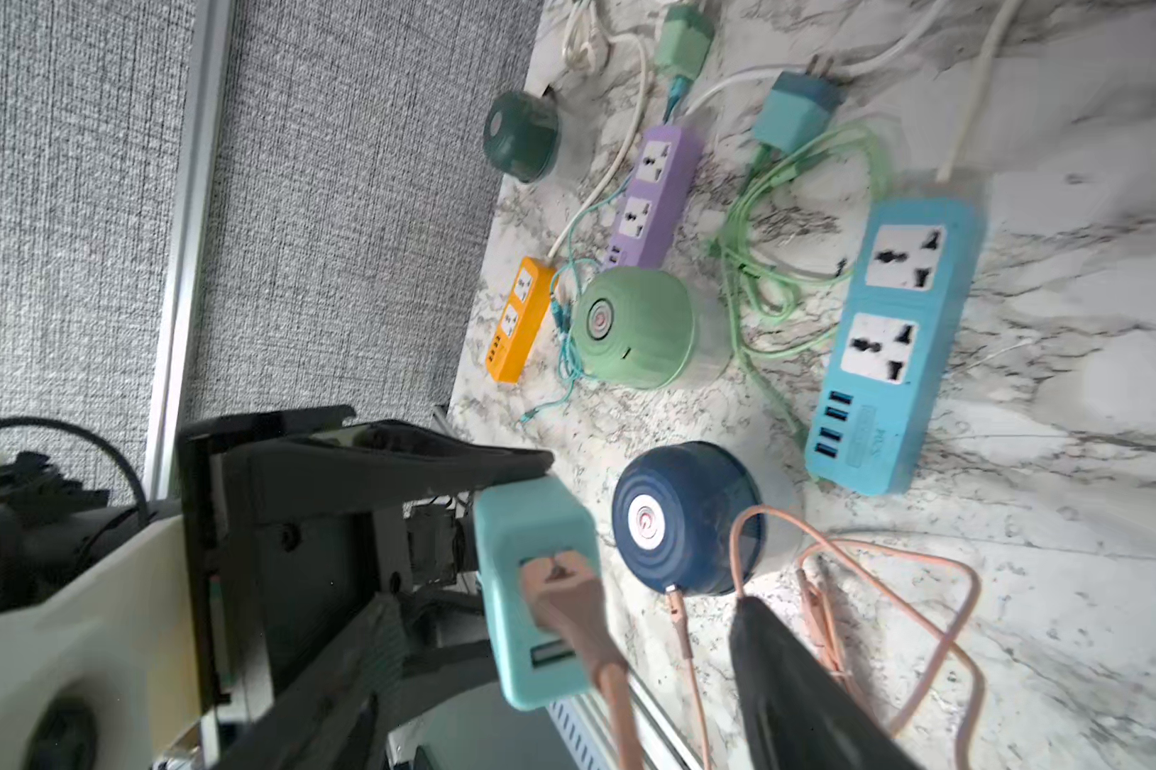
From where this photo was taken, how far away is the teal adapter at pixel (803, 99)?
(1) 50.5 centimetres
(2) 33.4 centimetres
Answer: (2) 33.4 centimetres
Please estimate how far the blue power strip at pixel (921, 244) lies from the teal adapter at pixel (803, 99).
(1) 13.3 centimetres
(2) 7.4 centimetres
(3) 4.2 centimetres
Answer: (1) 13.3 centimetres
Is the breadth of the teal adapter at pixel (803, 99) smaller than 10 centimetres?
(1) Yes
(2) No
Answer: (1) Yes
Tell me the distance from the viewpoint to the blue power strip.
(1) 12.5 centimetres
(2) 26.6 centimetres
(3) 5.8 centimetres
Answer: (2) 26.6 centimetres
